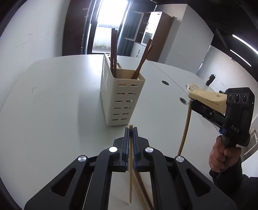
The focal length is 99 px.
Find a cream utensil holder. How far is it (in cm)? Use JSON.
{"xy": [120, 97], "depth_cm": 22.1}
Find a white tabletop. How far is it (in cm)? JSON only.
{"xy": [56, 97], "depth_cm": 29.5}
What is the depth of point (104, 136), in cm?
25.0
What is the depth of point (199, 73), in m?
3.793
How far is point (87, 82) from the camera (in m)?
0.405
